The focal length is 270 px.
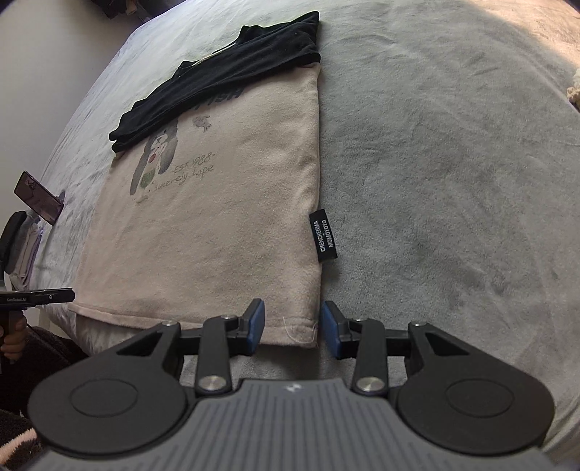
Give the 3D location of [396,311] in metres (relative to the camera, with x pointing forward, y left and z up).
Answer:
(0.151, -0.064, -0.043)

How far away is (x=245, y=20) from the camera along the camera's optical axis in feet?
1.37

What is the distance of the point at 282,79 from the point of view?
26.8 cm

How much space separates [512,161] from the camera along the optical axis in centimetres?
14.3

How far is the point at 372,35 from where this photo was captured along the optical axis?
0.817 ft

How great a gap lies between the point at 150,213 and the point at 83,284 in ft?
0.57

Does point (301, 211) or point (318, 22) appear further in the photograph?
point (318, 22)

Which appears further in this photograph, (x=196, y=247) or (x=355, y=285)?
(x=196, y=247)

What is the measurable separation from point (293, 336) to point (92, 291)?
301mm

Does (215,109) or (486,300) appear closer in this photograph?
(486,300)

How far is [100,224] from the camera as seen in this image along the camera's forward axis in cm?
34.1

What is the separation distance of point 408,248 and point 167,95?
1.463 ft

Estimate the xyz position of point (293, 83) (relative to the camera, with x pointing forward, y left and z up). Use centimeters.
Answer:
(25.8, -0.2, 17.2)

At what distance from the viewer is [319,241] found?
177mm

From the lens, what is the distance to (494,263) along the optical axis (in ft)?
0.43

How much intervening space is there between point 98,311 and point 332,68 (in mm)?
400

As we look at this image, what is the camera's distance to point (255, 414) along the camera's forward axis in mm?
45

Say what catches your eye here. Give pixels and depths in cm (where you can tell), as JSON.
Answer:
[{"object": "phone", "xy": [36, 201]}, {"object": "blanket", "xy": [453, 181], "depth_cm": 16.2}, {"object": "black side label", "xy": [323, 236], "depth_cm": 17.6}]
